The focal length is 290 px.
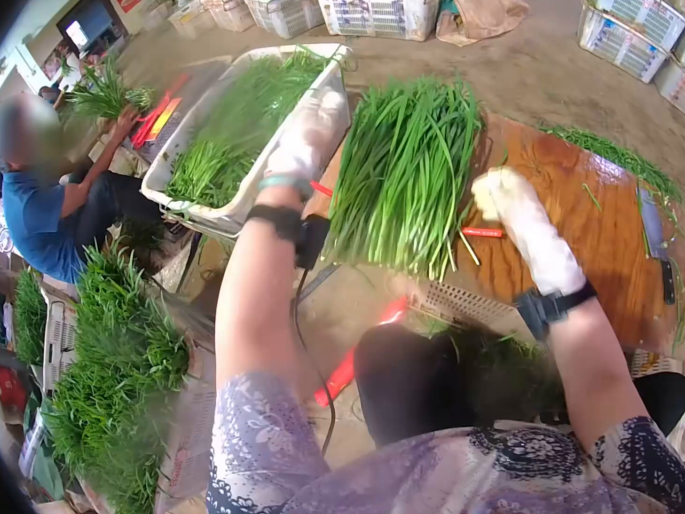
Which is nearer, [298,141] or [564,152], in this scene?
[298,141]

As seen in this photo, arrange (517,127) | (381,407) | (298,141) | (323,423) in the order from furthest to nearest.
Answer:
1. (323,423)
2. (517,127)
3. (381,407)
4. (298,141)

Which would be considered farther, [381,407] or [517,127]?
[517,127]

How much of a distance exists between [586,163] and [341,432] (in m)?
0.94

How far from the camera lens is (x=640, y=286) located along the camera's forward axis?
331 millimetres

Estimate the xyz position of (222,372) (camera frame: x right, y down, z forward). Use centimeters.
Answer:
(-11.7, 10.7, 24.1)

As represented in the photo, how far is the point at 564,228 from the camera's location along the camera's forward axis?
0.40 meters

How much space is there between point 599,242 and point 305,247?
518 millimetres

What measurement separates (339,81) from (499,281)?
29.81 inches

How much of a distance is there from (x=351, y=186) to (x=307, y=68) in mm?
550

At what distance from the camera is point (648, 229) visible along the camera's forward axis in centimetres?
34.8

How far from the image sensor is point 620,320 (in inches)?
13.02

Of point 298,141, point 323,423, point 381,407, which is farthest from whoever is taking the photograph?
point 323,423

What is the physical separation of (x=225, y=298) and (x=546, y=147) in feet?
2.06

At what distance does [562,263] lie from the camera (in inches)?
9.66

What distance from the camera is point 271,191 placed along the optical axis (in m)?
0.32

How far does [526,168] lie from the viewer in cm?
45.6

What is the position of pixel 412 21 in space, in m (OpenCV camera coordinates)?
(0.291, -1.196, 1.072)

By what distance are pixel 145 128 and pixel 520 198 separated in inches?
45.73

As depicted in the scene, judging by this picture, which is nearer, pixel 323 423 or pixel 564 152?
pixel 564 152

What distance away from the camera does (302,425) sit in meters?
0.21

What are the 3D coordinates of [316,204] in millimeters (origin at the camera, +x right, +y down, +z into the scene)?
(-49, -97, 537)

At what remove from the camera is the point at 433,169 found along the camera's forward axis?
414mm
